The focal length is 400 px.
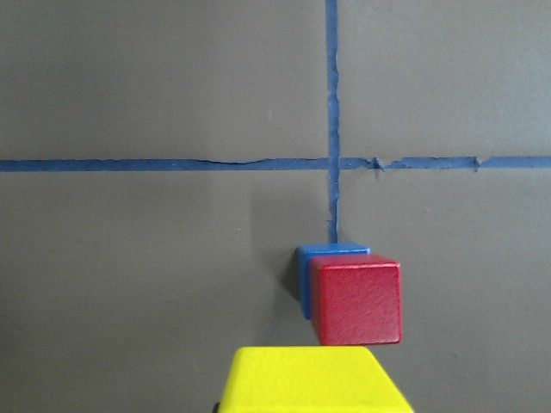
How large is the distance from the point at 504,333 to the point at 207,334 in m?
0.256

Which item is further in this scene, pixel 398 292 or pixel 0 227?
pixel 0 227

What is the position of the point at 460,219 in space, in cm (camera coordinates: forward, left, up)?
(34.6, -15.9, -0.9)

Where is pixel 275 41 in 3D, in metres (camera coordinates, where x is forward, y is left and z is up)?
(0.338, 0.001, 0.141)

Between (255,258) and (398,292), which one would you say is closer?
(398,292)

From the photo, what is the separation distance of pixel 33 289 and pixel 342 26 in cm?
33.8

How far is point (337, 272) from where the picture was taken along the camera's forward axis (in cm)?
24.1

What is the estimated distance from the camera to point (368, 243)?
1.120ft

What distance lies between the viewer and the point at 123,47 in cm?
33.1

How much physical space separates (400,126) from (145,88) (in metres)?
0.218

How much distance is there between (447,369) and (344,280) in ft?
0.579

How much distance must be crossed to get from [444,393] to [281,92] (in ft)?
0.962

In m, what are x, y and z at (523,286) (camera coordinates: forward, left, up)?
(0.349, -0.217, -0.068)

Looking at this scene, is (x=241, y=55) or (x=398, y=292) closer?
(x=398, y=292)

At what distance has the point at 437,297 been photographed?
34.5 centimetres

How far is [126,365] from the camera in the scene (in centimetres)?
32.9

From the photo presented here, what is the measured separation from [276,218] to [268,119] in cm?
8.4

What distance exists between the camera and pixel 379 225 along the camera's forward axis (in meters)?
0.342

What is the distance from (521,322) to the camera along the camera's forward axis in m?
0.348

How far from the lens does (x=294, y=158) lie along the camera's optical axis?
1.110ft

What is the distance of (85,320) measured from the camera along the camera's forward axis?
328 mm
